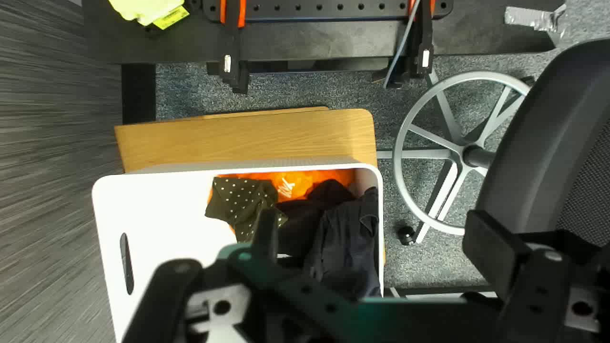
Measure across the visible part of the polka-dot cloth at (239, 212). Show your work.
Physical size ≈ 9.1 cm
Endpoints: (235, 232), (248, 179)
Size in pixels = √((248 - 235)² + (232 - 179)²) = 55 px
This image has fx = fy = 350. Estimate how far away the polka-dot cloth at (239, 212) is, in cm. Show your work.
Distance from the camera = focal length × physical size / size in pixels = 350 × 9.1 / 55 = 57.9 cm
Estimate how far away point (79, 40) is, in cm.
75.0
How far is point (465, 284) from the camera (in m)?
1.438
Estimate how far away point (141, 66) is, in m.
1.065
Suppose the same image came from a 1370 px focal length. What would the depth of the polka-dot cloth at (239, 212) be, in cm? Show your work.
Distance from the camera = focal length × physical size / size in pixels = 1370 × 9.1 / 55 = 226.7 cm
